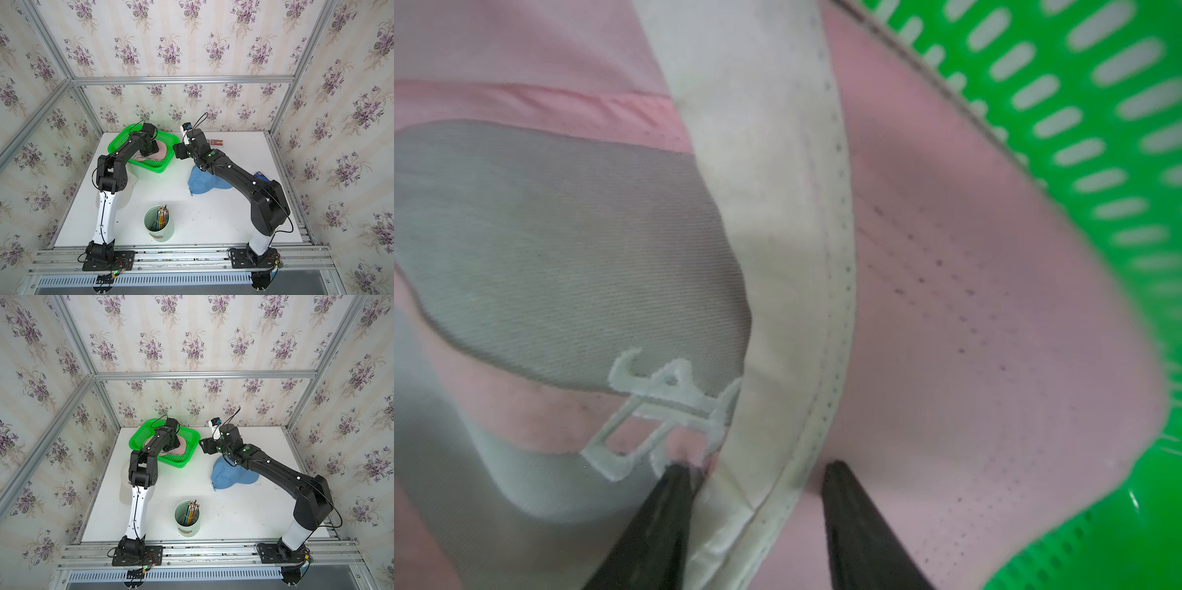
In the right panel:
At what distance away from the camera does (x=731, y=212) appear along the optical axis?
82 mm

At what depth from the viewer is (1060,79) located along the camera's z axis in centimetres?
6.9

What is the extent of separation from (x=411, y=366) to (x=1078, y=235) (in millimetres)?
165

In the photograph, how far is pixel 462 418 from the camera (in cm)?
7.8

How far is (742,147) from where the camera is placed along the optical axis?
77mm

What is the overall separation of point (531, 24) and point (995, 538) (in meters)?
0.18

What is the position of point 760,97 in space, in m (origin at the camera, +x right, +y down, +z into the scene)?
(-0.006, -0.041, 0.072)

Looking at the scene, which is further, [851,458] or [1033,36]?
[851,458]

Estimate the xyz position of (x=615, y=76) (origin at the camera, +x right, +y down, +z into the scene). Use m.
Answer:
(-0.039, -0.046, 0.071)

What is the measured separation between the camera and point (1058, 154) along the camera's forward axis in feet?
0.25

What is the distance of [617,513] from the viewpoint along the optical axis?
88mm

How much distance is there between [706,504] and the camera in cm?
8.2

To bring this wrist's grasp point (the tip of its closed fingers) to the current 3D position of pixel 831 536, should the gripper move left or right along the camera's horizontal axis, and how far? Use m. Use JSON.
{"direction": "right", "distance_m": 0.019}

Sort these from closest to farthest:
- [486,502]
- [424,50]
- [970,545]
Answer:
[424,50] < [486,502] < [970,545]

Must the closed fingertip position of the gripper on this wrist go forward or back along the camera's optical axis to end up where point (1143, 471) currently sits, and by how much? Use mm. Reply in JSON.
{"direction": "forward", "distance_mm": 18}

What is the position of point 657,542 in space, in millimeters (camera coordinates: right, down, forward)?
(-26, 47, 65)

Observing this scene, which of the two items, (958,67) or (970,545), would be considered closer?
(958,67)

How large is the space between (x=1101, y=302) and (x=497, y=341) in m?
0.15

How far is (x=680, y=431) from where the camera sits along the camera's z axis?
82 mm

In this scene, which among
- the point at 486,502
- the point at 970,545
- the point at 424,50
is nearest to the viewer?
the point at 424,50

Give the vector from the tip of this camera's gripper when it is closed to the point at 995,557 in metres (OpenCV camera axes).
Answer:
(0.073, 0.028, 0.016)

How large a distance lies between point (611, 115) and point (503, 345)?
5.6 cm

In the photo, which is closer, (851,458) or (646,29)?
(646,29)

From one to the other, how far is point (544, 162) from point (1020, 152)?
4.23 inches

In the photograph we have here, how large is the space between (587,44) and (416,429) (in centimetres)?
9.9

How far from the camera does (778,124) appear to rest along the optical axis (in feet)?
0.24

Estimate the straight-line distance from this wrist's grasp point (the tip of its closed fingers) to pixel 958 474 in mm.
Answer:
57
